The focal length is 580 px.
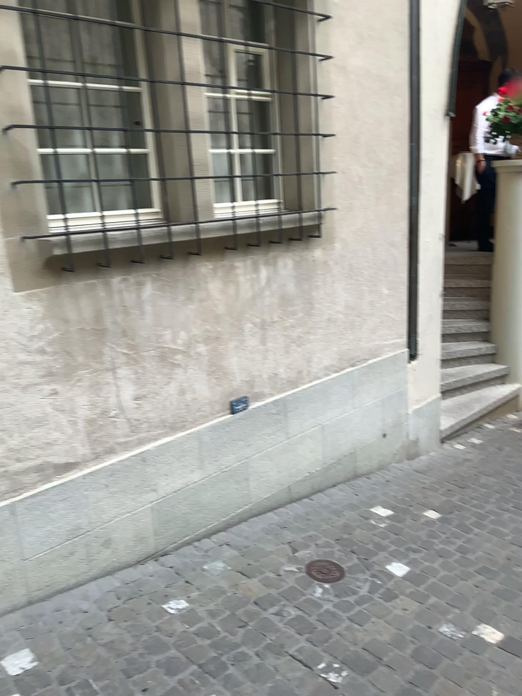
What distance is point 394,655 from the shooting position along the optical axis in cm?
218

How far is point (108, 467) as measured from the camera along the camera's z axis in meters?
2.54

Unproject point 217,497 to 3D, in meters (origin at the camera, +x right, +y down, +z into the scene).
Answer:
(-0.22, 0.82, 3.02)

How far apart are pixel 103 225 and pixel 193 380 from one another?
33.8 inches

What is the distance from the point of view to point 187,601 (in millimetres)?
2453

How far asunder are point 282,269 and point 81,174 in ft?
3.86

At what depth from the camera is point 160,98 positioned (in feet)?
8.42

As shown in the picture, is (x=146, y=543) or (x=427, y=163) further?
(x=427, y=163)

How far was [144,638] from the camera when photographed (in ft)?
7.24

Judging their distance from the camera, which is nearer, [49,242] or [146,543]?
[49,242]

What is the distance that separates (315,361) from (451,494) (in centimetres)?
124

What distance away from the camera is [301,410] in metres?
3.37

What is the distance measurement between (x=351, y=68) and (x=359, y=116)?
271 millimetres

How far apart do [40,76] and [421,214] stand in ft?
8.67

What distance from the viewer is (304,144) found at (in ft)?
10.4

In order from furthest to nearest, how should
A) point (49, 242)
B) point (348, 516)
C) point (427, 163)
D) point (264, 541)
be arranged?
point (427, 163), point (348, 516), point (264, 541), point (49, 242)

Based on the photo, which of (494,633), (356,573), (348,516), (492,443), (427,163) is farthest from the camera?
(492,443)

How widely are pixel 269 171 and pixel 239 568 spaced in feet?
6.78

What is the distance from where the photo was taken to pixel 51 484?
2.37 meters

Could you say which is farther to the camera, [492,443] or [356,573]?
[492,443]

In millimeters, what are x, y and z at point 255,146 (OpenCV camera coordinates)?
(-23, -1028, 3068)

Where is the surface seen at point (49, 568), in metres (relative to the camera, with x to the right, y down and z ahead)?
(-0.88, 0.95, 2.42)

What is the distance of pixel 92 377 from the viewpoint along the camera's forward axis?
2441 millimetres
